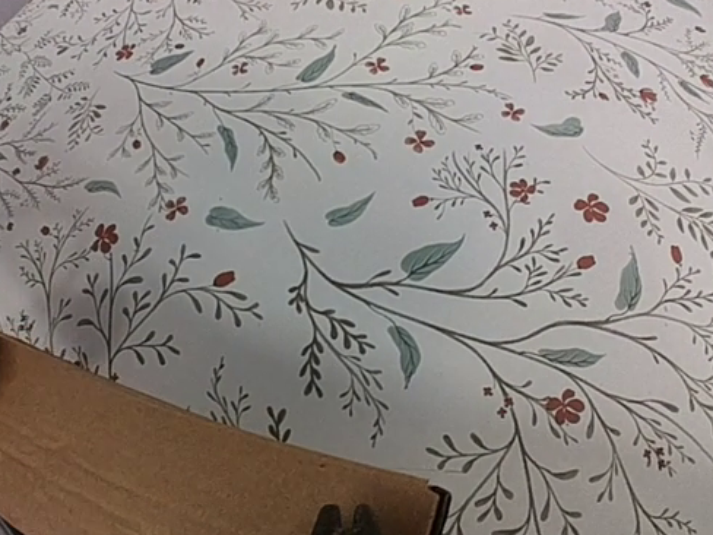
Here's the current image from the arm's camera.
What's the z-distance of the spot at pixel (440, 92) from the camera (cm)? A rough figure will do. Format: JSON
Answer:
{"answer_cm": 26}
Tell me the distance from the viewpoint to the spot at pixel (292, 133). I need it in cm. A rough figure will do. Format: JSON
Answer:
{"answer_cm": 26}
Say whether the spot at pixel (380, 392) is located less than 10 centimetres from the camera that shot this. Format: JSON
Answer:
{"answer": false}
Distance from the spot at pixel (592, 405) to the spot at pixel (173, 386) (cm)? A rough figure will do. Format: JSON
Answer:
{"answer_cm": 18}
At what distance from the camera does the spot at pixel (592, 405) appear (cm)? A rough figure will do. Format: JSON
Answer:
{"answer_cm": 19}
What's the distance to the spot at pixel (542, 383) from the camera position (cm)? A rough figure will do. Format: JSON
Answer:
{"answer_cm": 19}
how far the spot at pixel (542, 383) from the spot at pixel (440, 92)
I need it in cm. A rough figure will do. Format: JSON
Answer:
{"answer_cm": 16}
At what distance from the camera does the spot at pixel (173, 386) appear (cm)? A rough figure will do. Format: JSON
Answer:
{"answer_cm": 21}
